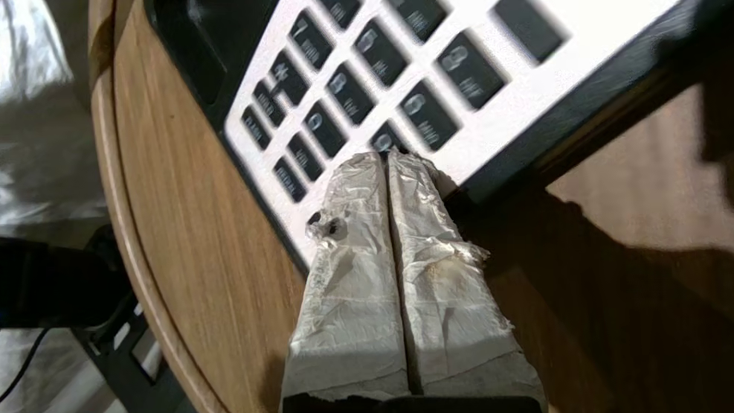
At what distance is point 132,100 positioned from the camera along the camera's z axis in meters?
0.276

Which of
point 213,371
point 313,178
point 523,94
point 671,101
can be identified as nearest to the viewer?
point 523,94

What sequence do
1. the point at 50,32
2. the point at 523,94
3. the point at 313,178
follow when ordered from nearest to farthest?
the point at 523,94
the point at 313,178
the point at 50,32

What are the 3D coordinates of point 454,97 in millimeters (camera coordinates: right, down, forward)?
(19, -24, 106)

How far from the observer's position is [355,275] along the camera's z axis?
8.7 centimetres

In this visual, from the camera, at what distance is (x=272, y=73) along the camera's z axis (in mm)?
145

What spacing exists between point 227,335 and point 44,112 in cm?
35.5

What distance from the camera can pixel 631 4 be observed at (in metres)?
0.080

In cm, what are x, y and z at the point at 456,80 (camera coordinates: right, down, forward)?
(1.9, -2.7, 10.4)

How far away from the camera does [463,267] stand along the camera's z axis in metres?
0.089

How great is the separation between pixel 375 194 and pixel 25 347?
78.4 cm

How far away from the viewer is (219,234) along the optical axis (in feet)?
0.816

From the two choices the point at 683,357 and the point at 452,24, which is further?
the point at 683,357

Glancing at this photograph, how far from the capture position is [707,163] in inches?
4.63

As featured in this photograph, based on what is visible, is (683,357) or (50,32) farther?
(50,32)

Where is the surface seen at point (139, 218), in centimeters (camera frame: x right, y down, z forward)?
(-14.6, 0.8, 29.6)

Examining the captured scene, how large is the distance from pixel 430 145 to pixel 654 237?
6.6 cm

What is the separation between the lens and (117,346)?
53.5 cm

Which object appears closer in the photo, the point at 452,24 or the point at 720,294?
the point at 452,24

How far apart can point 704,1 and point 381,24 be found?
0.206 ft

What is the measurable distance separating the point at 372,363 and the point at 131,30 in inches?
10.09

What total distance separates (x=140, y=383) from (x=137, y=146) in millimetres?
339

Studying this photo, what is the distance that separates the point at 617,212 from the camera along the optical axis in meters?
0.132
